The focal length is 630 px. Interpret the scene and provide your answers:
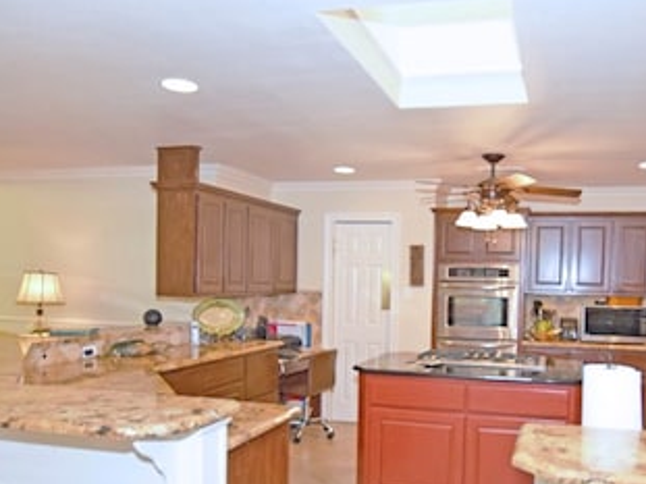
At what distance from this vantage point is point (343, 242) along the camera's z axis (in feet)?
19.8

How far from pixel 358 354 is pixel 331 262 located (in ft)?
3.00

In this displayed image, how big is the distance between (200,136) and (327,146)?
0.81 meters

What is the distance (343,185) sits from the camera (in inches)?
235

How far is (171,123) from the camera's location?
3.89 metres

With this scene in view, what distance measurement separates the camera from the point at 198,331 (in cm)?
506

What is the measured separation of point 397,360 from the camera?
404 centimetres

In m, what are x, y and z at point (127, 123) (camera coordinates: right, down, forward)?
(-1.10, -0.67, 3.95)

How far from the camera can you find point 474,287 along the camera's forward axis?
5.65 m

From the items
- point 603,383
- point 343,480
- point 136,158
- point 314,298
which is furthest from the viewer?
point 314,298

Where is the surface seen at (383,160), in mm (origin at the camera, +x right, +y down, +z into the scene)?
(476, -594, 4762)

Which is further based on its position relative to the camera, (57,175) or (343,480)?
(57,175)

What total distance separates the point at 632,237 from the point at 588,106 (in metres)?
2.85

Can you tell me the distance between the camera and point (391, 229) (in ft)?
19.3

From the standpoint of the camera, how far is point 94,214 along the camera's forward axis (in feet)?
19.3

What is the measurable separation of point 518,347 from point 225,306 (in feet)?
8.56

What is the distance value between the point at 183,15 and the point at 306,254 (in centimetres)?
400

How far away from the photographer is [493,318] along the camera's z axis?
5.58 m

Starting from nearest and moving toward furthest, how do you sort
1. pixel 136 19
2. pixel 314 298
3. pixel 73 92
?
pixel 136 19 → pixel 73 92 → pixel 314 298

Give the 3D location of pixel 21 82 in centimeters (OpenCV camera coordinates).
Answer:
(-135, -71, 321)

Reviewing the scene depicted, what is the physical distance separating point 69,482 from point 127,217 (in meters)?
3.96

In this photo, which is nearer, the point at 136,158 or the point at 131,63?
the point at 131,63

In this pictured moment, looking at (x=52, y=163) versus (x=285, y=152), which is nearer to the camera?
(x=285, y=152)
